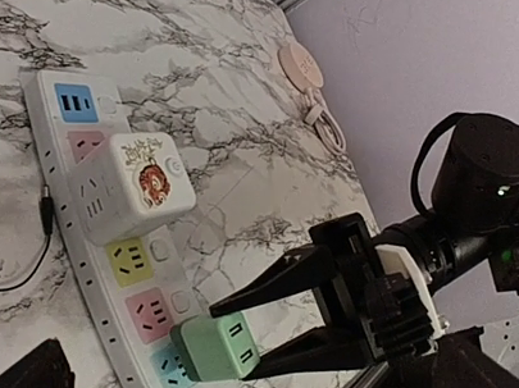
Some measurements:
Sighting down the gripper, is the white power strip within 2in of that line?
no
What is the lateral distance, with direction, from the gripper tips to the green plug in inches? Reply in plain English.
Close to 0.7in left.
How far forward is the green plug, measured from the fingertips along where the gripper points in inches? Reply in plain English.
Looks like 3.9in.
